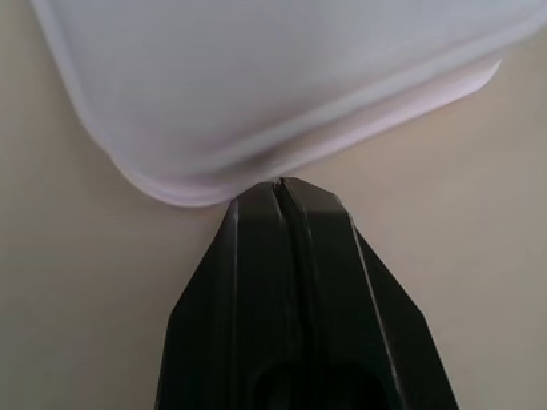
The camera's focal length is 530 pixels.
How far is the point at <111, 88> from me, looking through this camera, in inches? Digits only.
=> 3.7
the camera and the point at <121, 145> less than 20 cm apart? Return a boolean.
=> True
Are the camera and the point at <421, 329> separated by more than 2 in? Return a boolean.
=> True
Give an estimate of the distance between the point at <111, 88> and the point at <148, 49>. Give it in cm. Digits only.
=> 1.0
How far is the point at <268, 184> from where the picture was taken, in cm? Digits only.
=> 7.8
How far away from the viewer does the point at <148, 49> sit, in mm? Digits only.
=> 95
